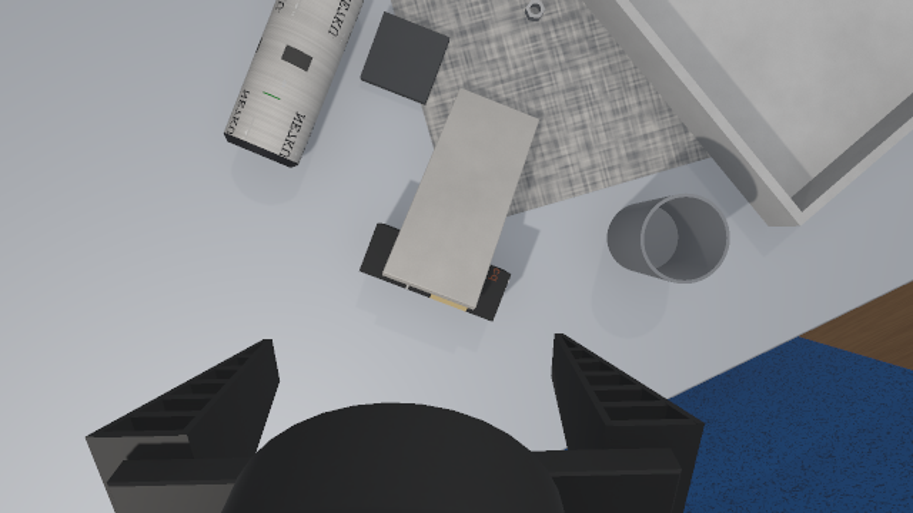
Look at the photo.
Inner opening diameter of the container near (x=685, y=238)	54 millimetres
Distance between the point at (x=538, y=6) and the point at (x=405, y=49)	105 millimetres
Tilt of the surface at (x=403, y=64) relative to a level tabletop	0°
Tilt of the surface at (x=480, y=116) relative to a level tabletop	22°
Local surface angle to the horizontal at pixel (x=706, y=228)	88°
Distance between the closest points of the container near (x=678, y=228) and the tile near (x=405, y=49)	169 millimetres
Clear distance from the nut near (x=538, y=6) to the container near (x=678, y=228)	157 millimetres
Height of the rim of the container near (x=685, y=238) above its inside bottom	64 millimetres
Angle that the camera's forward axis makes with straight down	3°
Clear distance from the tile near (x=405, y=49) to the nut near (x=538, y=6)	61 millimetres
